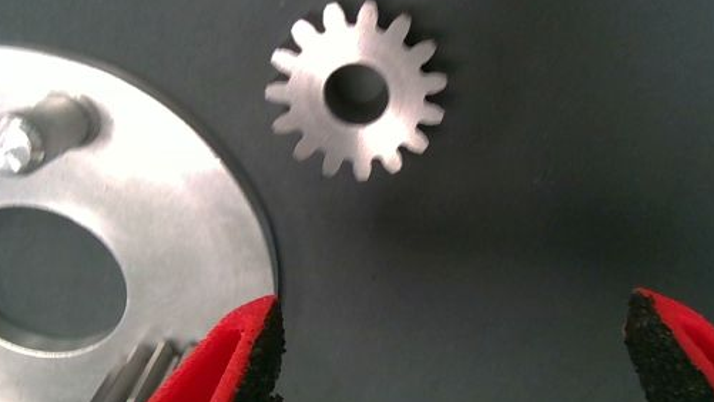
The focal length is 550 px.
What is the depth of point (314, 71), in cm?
12.7
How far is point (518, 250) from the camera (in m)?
0.173
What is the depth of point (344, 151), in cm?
13.4
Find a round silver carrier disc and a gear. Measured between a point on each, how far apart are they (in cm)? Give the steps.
Round silver carrier disc: pixel (47, 133), depth ≈ 12.4 cm
Gear: pixel (358, 47), depth ≈ 12.5 cm
Gap in the image plane ≈ 7.4 cm
Depth gap = 12.5 - 12.4 = 0.1 cm
Total distance = sqrt(gap in the image plane^2 + depth gap^2) = sqrt(7.4^2 + 0.1^2) = 7.4 cm
